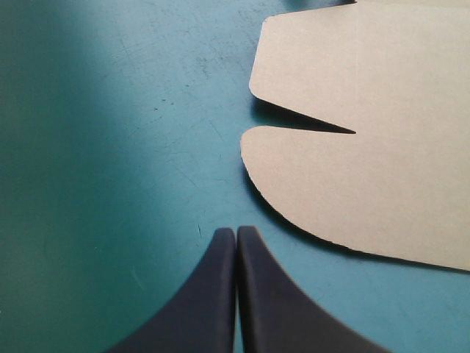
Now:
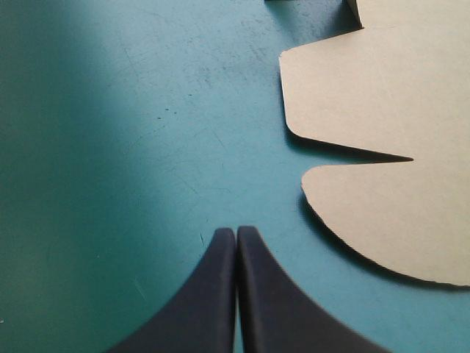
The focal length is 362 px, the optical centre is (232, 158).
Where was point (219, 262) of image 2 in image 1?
on the gripper
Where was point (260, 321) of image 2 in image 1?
on the gripper
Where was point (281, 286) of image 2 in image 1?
on the gripper
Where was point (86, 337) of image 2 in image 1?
[84, 328]
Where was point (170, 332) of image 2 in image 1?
on the gripper
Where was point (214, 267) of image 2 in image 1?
on the gripper
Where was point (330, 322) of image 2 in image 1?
on the gripper
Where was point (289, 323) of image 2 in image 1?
on the gripper
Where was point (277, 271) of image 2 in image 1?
on the gripper
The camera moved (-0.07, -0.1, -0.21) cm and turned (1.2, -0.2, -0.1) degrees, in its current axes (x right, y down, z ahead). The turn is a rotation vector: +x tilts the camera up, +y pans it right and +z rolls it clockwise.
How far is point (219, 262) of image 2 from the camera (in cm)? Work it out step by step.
In image 1: it moves with the camera, so can't triangulate
Depth by eye: about 9.2 cm
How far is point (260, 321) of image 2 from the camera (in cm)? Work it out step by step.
In image 1: it moves with the camera, so can't triangulate
Depth by eye: about 6.7 cm
